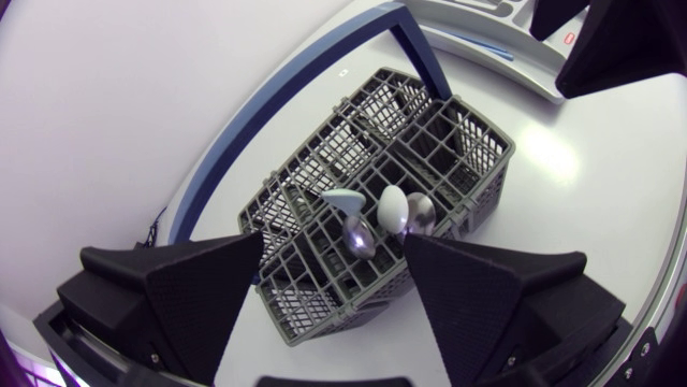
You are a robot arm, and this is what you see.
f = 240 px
> What's the overall length of the utensil at 392,209? Don't use digits.
three centimetres
> How far does the camera sit from the utensil at 392,209? Don't use digits.
thirteen centimetres
> What depth does the camera see the blue handle at? Don't use digits.
ten centimetres
> Tell me the distance from the viewpoint to the grey cutlery basket. Don't use digits.
seventeen centimetres
